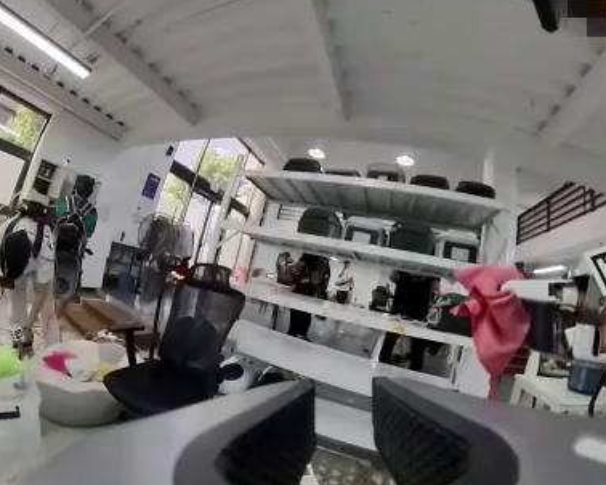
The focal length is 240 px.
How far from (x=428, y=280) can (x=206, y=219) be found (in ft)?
18.747

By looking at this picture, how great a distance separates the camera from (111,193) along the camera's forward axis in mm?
3542

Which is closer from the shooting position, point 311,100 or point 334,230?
point 334,230

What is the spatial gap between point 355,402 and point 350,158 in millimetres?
6432

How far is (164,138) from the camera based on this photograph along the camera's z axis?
322.1 centimetres

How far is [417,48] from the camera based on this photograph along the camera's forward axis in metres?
1.351

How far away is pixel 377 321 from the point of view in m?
1.247

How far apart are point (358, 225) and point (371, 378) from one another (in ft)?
3.350

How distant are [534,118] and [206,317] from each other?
2.998 metres

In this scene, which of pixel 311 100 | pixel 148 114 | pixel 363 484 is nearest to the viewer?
pixel 363 484

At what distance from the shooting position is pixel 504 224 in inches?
51.80

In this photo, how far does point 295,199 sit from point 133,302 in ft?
9.909

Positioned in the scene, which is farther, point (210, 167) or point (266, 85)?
point (210, 167)

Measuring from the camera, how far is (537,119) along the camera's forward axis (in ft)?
4.615

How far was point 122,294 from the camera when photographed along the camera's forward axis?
3459 millimetres

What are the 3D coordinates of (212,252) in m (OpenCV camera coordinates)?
(-0.661, 0.070, 1.726)

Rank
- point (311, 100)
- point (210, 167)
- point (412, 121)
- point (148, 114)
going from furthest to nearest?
point (210, 167)
point (148, 114)
point (311, 100)
point (412, 121)

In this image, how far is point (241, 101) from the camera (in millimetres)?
2504

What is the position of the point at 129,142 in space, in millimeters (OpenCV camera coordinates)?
(-2892, -1676, 3492)

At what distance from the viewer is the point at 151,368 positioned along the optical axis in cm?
120.1

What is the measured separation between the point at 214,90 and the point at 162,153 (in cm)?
275.0

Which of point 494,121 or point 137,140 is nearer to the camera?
point 494,121

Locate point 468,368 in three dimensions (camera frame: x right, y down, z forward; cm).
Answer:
(121.2, 92.7, 138.7)
